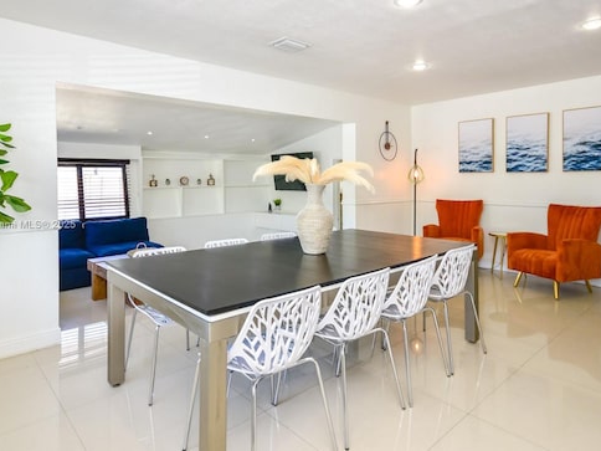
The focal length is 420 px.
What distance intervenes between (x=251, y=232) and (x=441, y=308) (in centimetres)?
457

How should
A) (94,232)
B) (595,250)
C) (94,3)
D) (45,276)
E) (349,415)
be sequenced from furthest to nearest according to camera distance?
(94,232) → (595,250) → (45,276) → (94,3) → (349,415)

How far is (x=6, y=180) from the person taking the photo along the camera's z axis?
2807 millimetres

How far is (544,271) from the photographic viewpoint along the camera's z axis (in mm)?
4489

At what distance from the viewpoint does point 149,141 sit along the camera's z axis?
21.0ft

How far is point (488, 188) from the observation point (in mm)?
5795

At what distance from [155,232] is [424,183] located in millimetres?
4361

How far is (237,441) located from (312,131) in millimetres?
5297

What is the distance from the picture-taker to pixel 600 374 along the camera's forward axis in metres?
2.72

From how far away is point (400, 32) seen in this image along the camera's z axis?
3.33 meters

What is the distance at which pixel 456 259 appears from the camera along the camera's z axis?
114 inches

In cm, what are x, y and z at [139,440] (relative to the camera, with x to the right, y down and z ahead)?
(-79, 106, 211)

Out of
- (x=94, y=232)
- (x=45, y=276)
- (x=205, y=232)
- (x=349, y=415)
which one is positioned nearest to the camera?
(x=349, y=415)

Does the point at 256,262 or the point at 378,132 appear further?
the point at 378,132

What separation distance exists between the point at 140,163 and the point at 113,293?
14.7 feet

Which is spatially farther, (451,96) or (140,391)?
(451,96)

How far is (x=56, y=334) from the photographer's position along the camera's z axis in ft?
11.2

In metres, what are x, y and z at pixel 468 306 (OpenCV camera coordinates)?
(1.31, 0.63, 3.24)

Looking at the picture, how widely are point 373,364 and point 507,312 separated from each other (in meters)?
1.85

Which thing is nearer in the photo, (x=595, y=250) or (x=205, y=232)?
(x=595, y=250)

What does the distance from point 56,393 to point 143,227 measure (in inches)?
149

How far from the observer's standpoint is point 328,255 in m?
2.86

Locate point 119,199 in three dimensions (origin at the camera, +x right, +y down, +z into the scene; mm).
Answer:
(-2783, -403, 6599)
